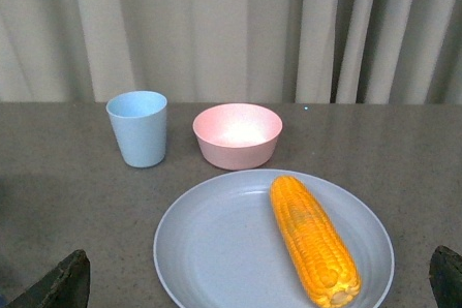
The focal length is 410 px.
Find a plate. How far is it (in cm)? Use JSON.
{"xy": [225, 268], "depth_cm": 39.7}
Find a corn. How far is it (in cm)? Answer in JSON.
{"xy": [329, 275], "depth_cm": 33.5}
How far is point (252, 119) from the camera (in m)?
0.597
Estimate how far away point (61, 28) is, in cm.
68.3
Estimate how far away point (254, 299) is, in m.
0.366
